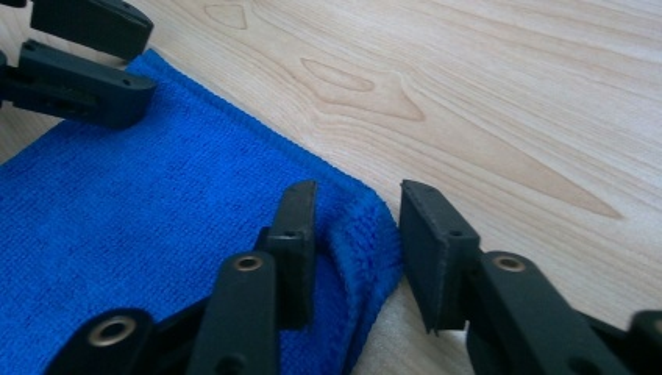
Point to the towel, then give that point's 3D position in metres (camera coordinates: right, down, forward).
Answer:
[142, 211], at (-0.056, 0.007, 0.102)

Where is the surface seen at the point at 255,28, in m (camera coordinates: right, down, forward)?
(-0.037, -0.077, 0.166)

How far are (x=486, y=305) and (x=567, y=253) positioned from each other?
0.065 meters

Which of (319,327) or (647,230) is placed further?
(647,230)

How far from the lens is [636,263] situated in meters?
0.102

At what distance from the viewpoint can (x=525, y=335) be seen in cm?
4.8

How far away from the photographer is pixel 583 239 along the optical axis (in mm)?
107

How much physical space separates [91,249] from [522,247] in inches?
5.12

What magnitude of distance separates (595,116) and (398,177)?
0.079 metres

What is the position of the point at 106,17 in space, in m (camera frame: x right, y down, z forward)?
(-0.093, -0.071, 0.141)

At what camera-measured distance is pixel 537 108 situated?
13.1 centimetres

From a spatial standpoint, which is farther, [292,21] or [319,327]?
[292,21]

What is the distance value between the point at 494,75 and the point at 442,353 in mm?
110

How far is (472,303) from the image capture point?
0.221 ft

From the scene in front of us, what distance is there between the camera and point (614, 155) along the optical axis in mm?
119

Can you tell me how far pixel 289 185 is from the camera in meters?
0.103

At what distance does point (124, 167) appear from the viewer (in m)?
0.113

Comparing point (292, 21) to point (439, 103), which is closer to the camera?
point (439, 103)
